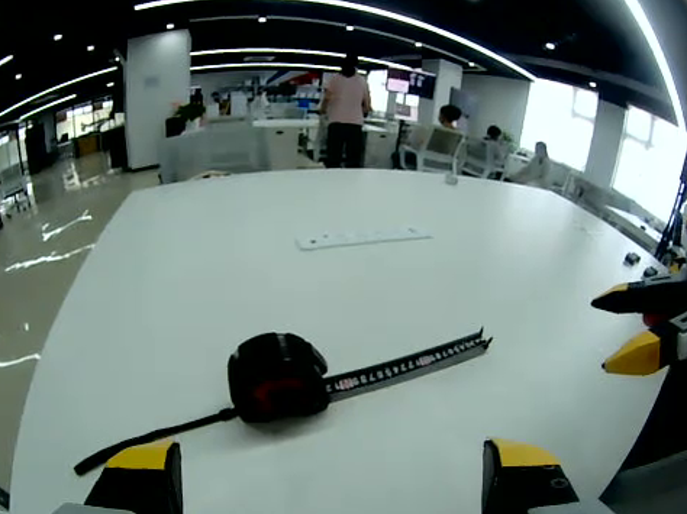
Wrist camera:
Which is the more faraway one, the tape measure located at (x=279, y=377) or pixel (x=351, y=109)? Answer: pixel (x=351, y=109)
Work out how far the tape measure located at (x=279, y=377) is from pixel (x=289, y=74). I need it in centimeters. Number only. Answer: 681.1
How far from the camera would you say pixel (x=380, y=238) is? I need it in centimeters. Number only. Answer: 63.7
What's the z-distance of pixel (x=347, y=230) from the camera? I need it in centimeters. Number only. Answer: 65.0
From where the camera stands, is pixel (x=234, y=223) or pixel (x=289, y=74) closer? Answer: pixel (x=234, y=223)
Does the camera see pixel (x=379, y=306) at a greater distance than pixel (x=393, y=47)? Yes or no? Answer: No
